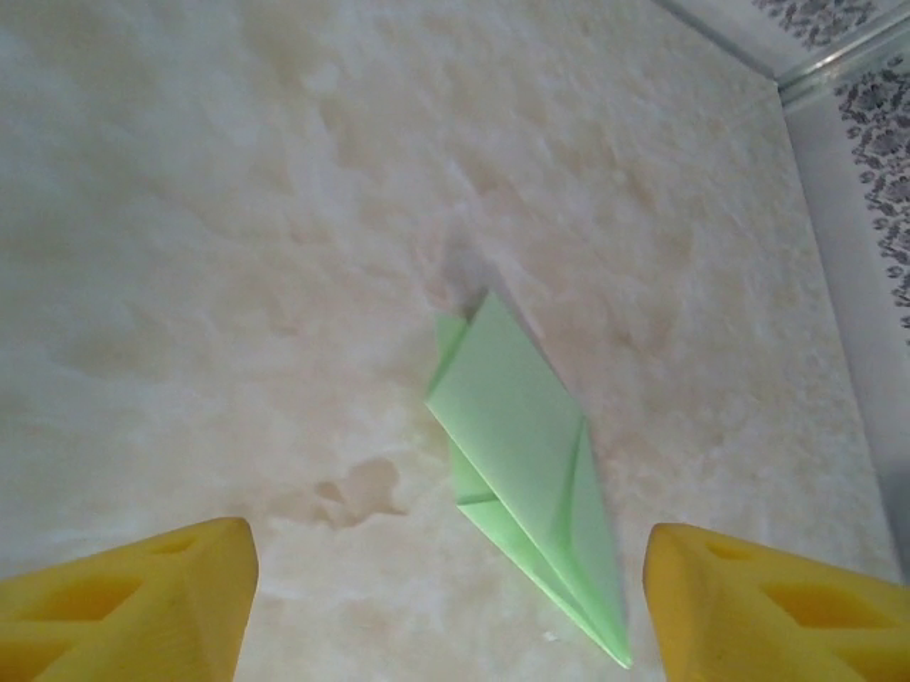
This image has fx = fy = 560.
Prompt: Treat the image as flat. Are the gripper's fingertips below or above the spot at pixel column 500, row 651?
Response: above

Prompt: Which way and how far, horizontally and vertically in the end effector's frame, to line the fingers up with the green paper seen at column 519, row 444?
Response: right by 0.035 m, down by 0.093 m

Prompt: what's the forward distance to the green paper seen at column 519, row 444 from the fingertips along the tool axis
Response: roughly 0.158 m

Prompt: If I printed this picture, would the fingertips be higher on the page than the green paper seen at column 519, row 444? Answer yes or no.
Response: no

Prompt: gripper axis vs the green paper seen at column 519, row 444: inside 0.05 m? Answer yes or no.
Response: no

